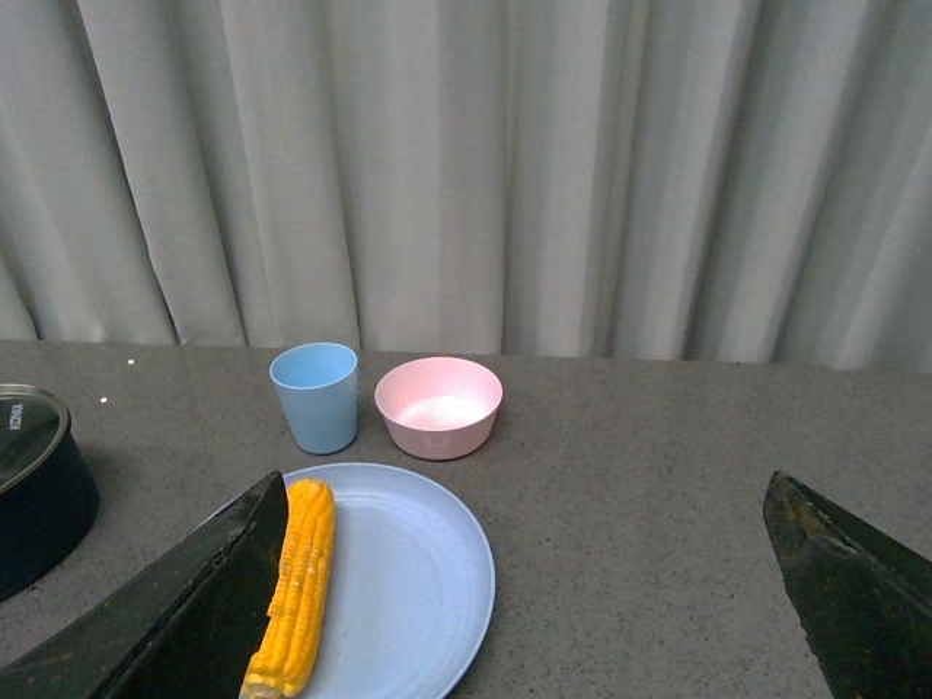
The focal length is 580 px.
Suppose the corn seen at (283, 661) and a cup placed at the exact middle of the image trade positions. Which way does the cup travel, left or right?
Options: left | right
=> left
If the gripper's lateral error is its position minus the corn seen at (283, 661)'s, with leftward positive in the camera view, is that error negative or positive?
Options: positive | negative
=> negative
